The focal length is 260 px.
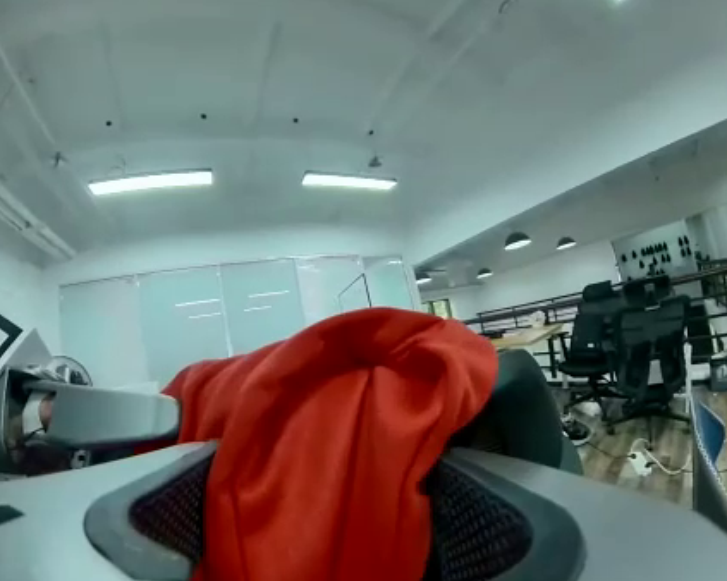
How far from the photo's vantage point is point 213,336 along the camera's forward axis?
3.081 metres

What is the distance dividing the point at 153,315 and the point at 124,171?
1.979 m

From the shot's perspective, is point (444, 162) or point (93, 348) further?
point (444, 162)

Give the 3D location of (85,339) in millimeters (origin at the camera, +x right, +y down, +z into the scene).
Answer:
(-3537, 554, 2141)

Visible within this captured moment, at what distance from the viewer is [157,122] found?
216.9 centimetres

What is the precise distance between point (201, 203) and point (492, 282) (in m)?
8.090

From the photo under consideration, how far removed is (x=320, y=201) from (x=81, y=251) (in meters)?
3.803

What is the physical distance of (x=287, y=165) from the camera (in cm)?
353.6

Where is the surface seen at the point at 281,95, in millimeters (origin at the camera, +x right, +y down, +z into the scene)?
(-855, -2279, 2549)

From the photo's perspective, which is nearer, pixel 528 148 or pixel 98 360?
pixel 98 360

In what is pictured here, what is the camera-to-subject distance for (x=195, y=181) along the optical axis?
2.183m

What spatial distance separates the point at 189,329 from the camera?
2931 mm

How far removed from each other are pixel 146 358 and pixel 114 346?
0.484m

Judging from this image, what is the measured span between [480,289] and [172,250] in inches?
328.05

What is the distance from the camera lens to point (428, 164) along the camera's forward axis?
4.453 meters

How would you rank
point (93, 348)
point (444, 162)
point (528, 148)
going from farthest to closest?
point (444, 162) → point (528, 148) → point (93, 348)

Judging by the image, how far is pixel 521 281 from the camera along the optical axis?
719.9cm

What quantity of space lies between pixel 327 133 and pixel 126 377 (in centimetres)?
422.7

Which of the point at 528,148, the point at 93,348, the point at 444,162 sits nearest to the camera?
the point at 93,348

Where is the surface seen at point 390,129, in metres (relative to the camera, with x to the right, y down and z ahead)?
(0.456, -2.332, 3.549)

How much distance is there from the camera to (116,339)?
2.374 metres

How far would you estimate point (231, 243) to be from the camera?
3.496 meters

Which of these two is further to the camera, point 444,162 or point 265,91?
point 444,162
